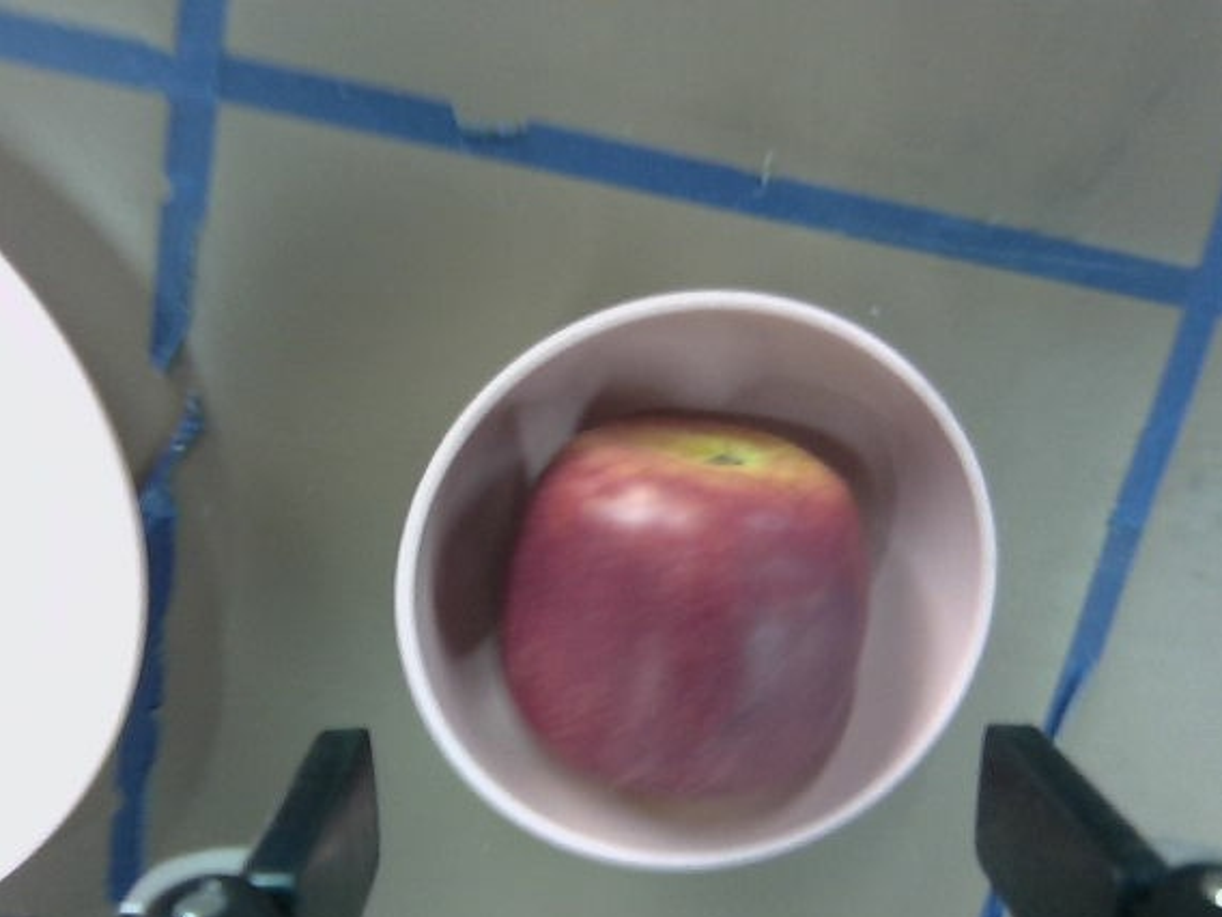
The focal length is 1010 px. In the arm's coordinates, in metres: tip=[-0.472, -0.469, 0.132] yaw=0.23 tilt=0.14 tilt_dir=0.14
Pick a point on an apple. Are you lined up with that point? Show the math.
Apple: pixel (685, 601)
Spot straight below the gripper: (644, 686)
Error right in the image ≈ 0.007 m
Error up in the image ≈ 0.017 m
Image right, in the arm's axes = (cos(yaw), sin(yaw)) = (cos(0.23), sin(0.23)) = (0.974, 0.228)
Image up, in the arm's axes = (-sin(yaw), cos(yaw)) = (-0.228, 0.974)
Move = error right * image right + error up * image up = 0.007 * (0.974, 0.228) + 0.017 * (-0.228, 0.974) = (0.003, 0.018) m
Target = tip + move = (-0.472, -0.469) + (0.003, 0.018) = (-0.469, -0.451) m
Distance to move = sqrt(0.003^2 + 0.018^2) = 0.018 m
Lined up (within 0.02 m)? 0.018 < 0.02, so yes
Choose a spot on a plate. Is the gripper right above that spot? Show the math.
Plate: pixel (16, 515)
Spot straight below the gripper: (644, 686)
Error right in the image ≈ -0.133 m
Error up in the image ≈ 0.026 m
Image right, in the arm's axes = (cos(yaw), sin(yaw)) = (cos(0.23), sin(0.23)) = (0.974, 0.228)
Image up, in the arm's axes = (-sin(yaw), cos(yaw)) = (-0.228, 0.974)
Move = error right * image right + error up * image up = -0.133 * (0.974, 0.228) + 0.026 * (-0.228, 0.974) = (-0.135, -0.005) m
Target = tip + move = (-0.472, -0.469) + (-0.135, -0.005) = (-0.607, -0.474) m
Distance to move = sqrt((-0.135)^2 + (-0.005)^2) = 0.135 m
Lined up (within 0.02 m)? 0.135 >= 0.02, so no
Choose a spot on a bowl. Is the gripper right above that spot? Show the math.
Bowl: pixel (739, 354)
Spot straight below the gripper: (644, 686)
Error right in the image ≈ 0.029 m
Error up in the image ≈ 0.058 m
Image right, in the arm's axes = (cos(yaw), sin(yaw)) = (cos(0.23), sin(0.23)) = (0.974, 0.228)
Image up, in the arm's axes = (-sin(yaw), cos(yaw)) = (-0.228, 0.974)
Move = error right * image right + error up * image up = 0.029 * (0.974, 0.228) + 0.058 * (-0.228, 0.974) = (0.015, 0.063) m
Target = tip + move = (-0.472, -0.469) + (0.015, 0.063) = (-0.457, -0.406) m
Distance to move = sqrt(0.015^2 + 0.063^2) = 0.065 m
Lined up (within 0.02 m)? 0.065 >= 0.02, so no
